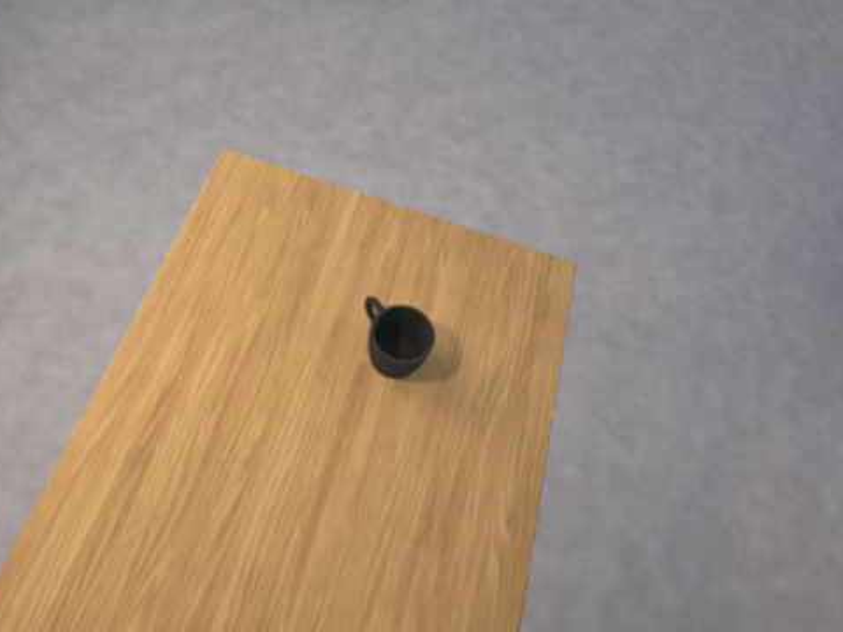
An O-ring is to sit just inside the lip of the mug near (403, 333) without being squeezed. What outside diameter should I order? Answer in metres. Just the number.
0.068

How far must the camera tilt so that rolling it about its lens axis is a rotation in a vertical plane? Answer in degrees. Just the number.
60

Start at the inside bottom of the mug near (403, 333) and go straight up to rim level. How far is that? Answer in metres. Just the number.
0.058

